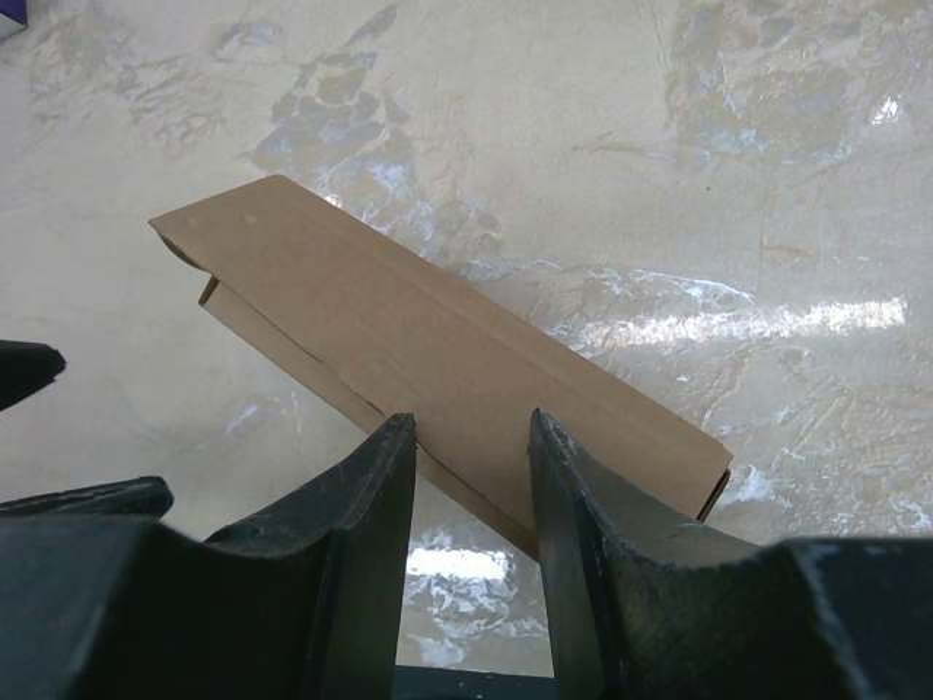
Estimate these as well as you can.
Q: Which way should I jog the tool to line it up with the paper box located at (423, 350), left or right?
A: left
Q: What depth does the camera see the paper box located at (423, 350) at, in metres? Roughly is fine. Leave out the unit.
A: 0.16
